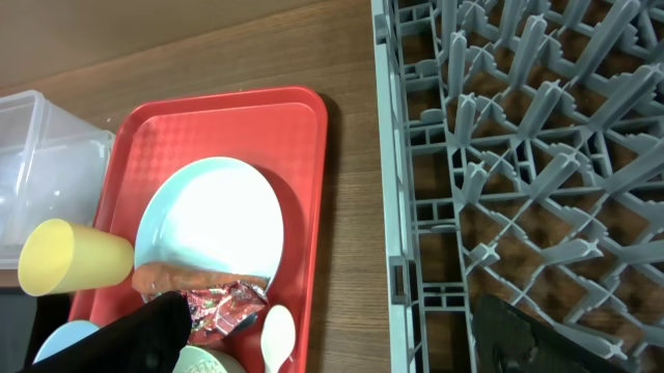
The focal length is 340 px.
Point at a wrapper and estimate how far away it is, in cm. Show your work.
Pixel: (223, 305)
Opposite edges: (222, 286), (230, 333)
Apparent size = √((230 − 222)² + (333 − 286)²) = 48 px
Physical size ≈ 4.3 cm
Distance from the camera = focal length × physical size / apparent size = 340 × 4.3 / 48 = 30.5 cm
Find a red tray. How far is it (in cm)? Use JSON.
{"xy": [312, 115], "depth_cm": 37.6}
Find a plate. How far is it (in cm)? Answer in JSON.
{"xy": [213, 222], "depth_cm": 37.6}
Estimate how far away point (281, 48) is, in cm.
42.2
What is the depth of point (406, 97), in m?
0.324
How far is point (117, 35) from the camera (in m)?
0.479
